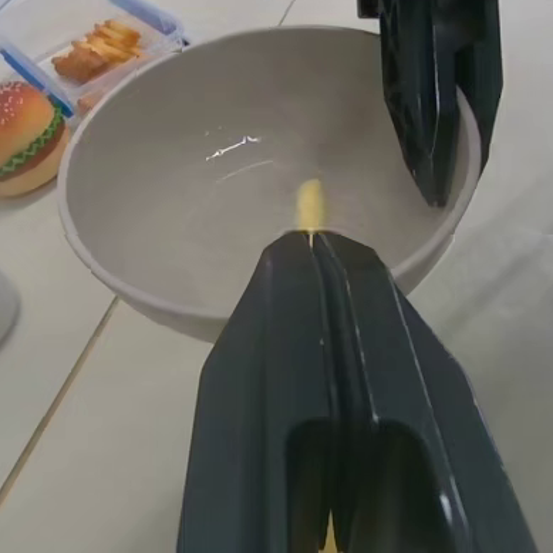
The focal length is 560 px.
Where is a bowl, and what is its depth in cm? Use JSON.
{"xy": [174, 212], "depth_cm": 20.3}
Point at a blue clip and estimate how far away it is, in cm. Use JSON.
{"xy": [144, 10], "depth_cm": 55.8}
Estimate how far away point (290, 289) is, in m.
0.072
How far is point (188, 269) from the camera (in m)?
0.187
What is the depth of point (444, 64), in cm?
16.3
